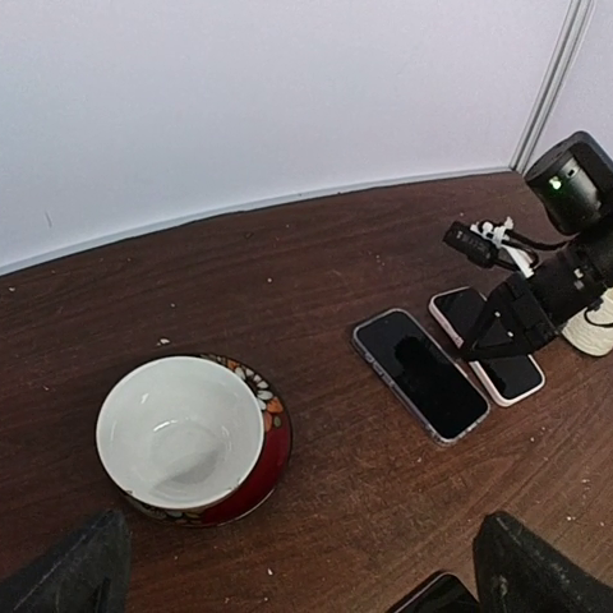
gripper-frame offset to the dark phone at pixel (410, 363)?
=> 10.7 cm right / 12.4 cm down / 29.9 cm forward
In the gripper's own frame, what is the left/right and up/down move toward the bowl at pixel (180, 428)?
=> 9.6 cm left / 12.4 cm down
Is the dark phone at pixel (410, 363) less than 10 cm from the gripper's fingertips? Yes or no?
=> no
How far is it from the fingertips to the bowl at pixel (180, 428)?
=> 25.0 cm
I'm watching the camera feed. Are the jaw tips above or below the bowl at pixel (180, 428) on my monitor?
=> below
